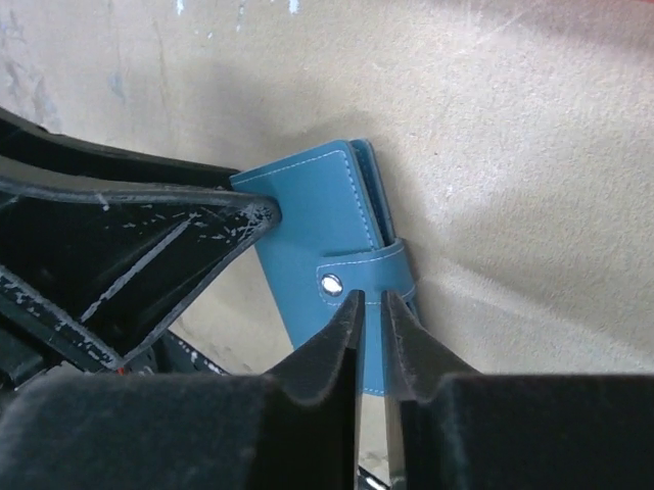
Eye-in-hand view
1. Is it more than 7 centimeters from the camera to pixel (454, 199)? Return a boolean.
true
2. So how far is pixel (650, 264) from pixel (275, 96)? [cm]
15.1 centimeters
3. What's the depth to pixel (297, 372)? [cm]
8.0 centimeters
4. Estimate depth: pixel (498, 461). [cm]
2.9 centimeters
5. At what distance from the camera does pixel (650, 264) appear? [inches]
4.5 inches
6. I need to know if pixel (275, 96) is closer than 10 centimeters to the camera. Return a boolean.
false
